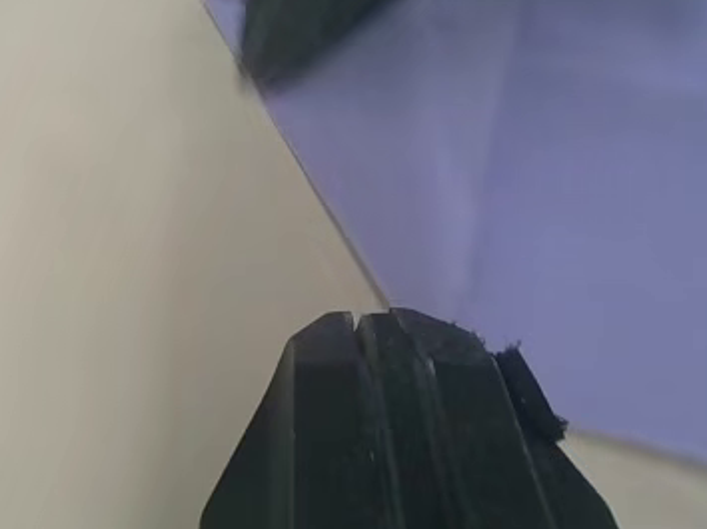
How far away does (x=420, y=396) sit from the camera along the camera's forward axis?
2.72 inches

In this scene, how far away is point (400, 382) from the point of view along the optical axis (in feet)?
0.231

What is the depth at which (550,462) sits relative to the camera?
6.8 cm

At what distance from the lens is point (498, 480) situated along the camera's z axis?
6.2cm

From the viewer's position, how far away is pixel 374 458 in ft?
0.206

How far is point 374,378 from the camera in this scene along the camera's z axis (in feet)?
0.233
